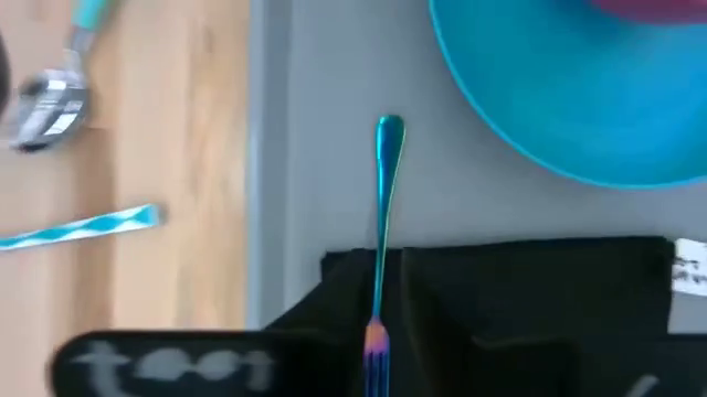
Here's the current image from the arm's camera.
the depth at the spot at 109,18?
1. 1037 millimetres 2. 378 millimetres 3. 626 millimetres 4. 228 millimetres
4
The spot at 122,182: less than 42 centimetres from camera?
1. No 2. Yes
2
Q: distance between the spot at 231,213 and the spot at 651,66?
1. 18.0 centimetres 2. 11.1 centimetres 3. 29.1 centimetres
3
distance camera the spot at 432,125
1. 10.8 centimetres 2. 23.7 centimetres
2
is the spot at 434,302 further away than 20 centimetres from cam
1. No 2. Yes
1
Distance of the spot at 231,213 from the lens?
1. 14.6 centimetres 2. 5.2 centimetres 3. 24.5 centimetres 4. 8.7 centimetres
3
